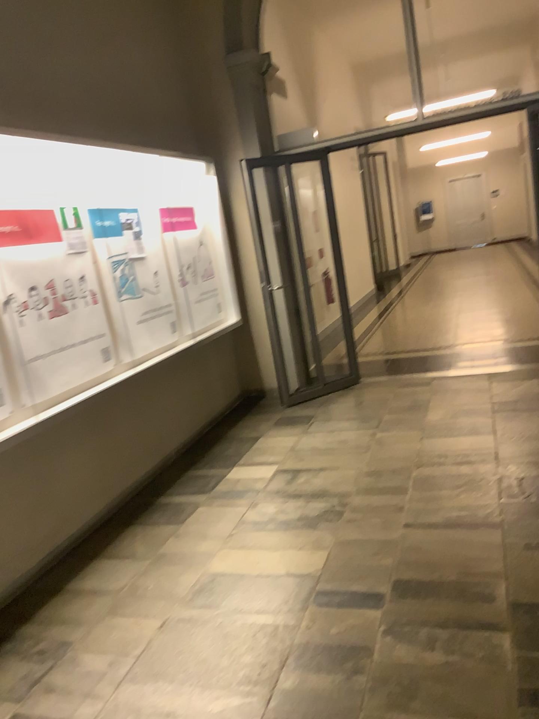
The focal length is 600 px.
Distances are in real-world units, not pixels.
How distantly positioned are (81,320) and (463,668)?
2556 millimetres

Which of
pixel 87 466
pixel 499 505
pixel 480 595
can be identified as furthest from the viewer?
pixel 87 466

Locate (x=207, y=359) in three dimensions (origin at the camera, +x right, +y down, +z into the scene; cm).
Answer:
(-48, 6, 477)

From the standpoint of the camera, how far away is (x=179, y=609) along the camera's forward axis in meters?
2.54

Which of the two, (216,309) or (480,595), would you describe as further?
(216,309)

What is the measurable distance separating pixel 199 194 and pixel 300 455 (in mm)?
2259

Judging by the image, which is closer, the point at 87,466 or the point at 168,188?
the point at 87,466

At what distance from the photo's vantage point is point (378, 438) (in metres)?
4.08

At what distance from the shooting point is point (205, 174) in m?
4.93

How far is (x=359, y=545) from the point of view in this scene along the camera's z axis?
280 cm

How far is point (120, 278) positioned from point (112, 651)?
2.24 meters

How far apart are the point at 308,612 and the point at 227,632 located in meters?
0.33

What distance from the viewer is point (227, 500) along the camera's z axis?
3.54m

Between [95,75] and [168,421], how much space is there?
92.9 inches

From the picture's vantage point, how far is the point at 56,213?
3.32 m

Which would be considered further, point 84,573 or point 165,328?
point 165,328

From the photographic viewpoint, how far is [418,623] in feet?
7.19

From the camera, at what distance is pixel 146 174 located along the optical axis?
13.6ft

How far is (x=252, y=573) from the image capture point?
2.73 meters

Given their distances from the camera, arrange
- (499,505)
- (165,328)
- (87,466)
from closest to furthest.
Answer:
(499,505), (87,466), (165,328)

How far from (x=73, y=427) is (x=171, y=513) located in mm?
755

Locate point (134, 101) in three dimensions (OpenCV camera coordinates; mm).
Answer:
(-936, -1757, 4211)

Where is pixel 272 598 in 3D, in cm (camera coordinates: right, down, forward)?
(2, 103, 251)
